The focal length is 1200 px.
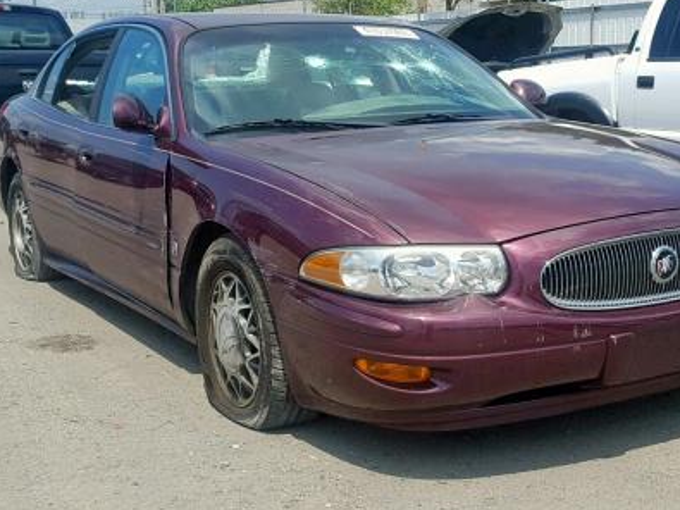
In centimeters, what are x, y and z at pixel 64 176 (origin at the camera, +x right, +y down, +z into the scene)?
(-144, -41, 629)

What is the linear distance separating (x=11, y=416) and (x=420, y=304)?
205 centimetres

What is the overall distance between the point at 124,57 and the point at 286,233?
2.25m

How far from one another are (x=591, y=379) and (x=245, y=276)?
4.26 ft

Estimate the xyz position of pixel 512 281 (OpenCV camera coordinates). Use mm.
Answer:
(544, 84, 3780)

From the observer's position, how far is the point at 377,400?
389 centimetres

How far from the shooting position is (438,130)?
5.01 m

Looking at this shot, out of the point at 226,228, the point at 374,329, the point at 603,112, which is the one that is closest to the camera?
the point at 374,329

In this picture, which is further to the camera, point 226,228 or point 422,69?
point 422,69

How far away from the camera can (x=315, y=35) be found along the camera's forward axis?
555 centimetres

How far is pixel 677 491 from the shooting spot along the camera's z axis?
3.84 meters

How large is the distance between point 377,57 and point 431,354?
221 centimetres

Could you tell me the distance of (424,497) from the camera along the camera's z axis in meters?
3.90

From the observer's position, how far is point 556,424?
4.43 meters

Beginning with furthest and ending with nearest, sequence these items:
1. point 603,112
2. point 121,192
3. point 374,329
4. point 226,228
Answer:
1. point 603,112
2. point 121,192
3. point 226,228
4. point 374,329

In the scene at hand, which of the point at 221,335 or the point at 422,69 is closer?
the point at 221,335

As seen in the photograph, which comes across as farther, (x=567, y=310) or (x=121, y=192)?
(x=121, y=192)

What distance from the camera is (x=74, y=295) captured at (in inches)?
280

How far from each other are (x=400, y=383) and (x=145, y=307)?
1.95m

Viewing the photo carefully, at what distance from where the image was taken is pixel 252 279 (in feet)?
14.1

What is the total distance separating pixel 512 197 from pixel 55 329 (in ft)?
10.4

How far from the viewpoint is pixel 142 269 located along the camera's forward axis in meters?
5.32

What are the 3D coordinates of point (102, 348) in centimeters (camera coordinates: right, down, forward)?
(-116, 46, 591)
